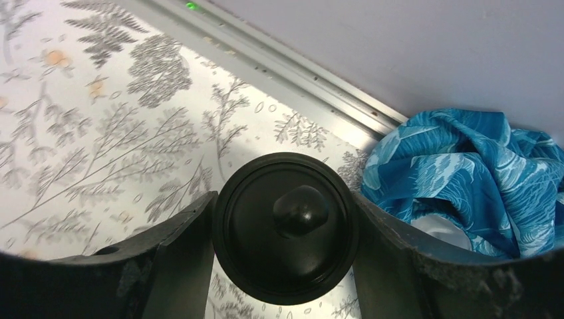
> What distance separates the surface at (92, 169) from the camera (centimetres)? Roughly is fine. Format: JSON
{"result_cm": 22}
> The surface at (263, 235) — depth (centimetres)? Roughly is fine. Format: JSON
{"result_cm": 11}
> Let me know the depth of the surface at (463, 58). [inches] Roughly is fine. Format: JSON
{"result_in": 9}
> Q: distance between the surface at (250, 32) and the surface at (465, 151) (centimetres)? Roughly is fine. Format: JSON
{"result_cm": 22}
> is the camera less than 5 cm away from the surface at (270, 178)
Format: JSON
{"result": false}
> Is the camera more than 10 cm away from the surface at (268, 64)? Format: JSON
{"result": true}
